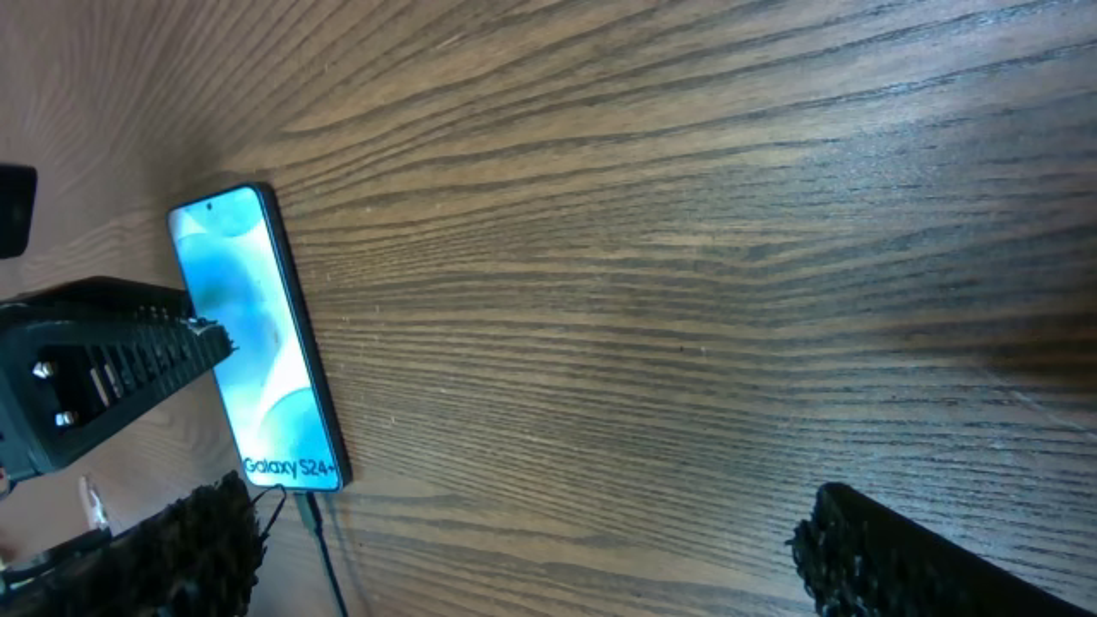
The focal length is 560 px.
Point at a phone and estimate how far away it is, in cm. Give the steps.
Pixel: (227, 228)
Edges: (216, 195), (303, 489)
Span in the image = √((303 - 216)² + (489 - 195)²) = 307 px
Physical span ≈ 15.6 cm
Distance from the camera = focal length × physical span / span in the image = 560 × 15.6 / 307 = 28.5 cm
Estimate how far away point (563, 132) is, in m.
0.153
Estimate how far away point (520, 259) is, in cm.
17.5
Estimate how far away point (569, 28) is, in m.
0.144
